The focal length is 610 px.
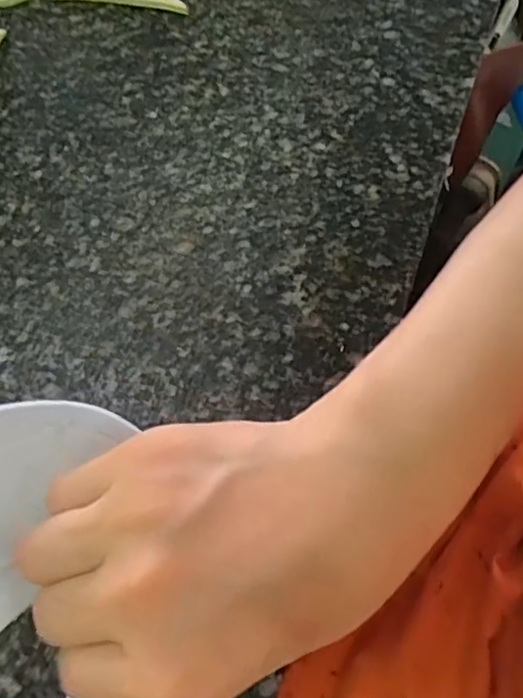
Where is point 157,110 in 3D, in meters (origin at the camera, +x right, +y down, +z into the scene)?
(-0.057, -0.130, 0.331)

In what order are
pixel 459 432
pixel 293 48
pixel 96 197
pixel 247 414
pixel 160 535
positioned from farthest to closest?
pixel 293 48, pixel 96 197, pixel 247 414, pixel 459 432, pixel 160 535

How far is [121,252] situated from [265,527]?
0.585ft

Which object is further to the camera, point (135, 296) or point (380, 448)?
point (135, 296)

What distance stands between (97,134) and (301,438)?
0.731 feet

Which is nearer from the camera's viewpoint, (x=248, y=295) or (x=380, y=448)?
(x=380, y=448)

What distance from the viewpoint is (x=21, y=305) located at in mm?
290

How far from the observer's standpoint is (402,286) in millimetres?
295

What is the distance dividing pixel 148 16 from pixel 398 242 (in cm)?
20.1

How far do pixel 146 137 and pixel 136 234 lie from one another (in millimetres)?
59

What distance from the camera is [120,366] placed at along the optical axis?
0.919ft

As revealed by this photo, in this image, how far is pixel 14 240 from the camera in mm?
302

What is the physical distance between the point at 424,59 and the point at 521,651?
1.096 feet

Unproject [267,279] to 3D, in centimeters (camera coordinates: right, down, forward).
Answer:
(0.3, -3.4, 29.6)

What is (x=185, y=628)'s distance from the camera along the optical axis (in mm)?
157

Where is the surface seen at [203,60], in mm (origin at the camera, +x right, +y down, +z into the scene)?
(-33, -164, 343)

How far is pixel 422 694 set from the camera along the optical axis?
345 millimetres

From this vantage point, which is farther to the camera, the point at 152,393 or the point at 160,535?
the point at 152,393

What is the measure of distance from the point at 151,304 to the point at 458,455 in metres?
0.16

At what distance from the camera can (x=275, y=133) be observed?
1.067 feet

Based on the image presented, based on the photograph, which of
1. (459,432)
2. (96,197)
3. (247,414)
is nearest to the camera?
(459,432)

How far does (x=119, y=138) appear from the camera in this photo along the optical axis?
0.32m

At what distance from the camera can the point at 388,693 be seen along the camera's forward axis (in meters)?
0.35
